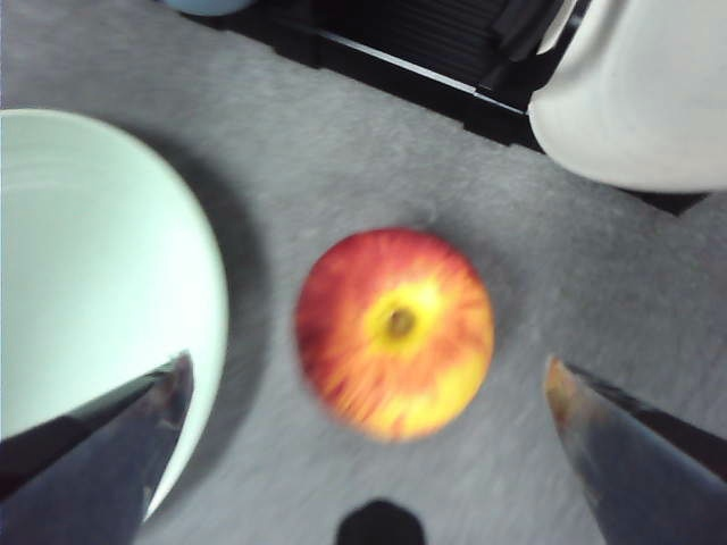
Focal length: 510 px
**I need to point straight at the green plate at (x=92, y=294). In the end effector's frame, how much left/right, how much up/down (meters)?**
left 0.127; down 0.023

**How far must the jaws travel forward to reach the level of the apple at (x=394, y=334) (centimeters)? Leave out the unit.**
2.8

